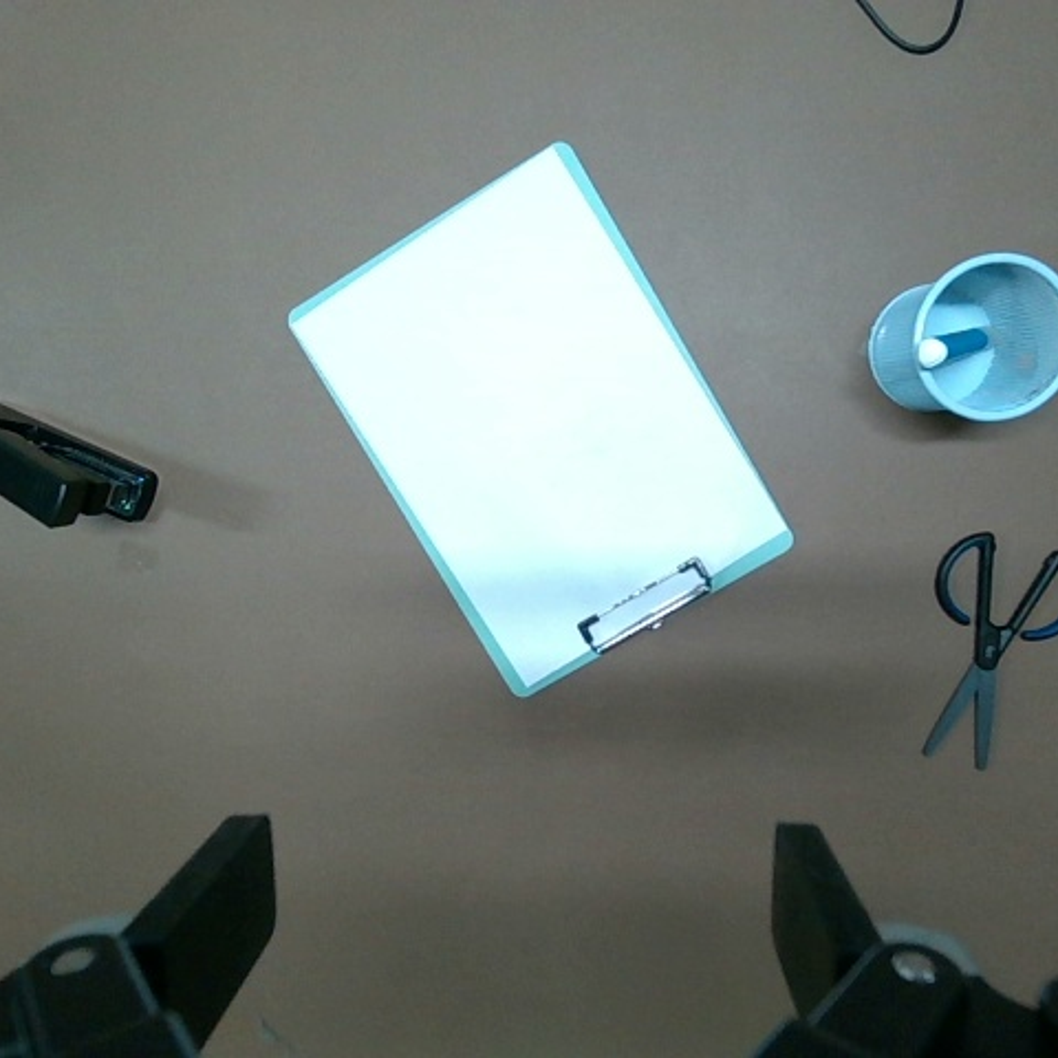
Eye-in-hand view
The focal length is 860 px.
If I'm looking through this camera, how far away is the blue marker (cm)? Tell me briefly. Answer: Close to 45.1 cm.
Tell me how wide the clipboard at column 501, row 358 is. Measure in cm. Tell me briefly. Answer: Best guess: 22.2 cm.
